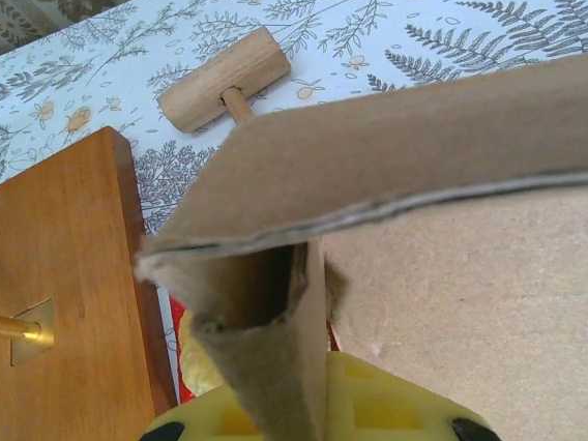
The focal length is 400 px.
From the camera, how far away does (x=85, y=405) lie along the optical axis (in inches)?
6.92

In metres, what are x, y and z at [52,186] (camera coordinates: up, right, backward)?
(0.019, -0.140, -0.238)

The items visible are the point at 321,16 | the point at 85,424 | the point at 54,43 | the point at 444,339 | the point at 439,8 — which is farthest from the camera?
the point at 54,43

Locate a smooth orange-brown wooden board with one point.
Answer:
(60, 290)

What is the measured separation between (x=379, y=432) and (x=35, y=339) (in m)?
0.198

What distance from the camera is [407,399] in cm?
6.9

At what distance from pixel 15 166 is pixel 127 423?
8.43 inches

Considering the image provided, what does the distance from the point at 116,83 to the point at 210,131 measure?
100 millimetres

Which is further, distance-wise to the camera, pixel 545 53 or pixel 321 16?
pixel 321 16

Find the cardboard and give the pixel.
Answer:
(442, 154)

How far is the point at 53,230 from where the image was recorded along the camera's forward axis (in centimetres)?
22.4

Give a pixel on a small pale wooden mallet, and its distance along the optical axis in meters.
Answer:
(226, 79), 0.219 meters

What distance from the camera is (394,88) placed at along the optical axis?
0.209 metres

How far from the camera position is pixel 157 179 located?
23.9 cm

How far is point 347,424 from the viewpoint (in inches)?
2.44

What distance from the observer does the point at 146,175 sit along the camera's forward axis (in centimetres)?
24.3

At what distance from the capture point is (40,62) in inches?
13.01

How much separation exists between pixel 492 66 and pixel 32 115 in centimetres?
31.2

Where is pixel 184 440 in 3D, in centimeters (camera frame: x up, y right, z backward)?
(-3.3, -1.6, -6.0)

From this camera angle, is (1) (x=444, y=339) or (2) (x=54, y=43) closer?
(1) (x=444, y=339)
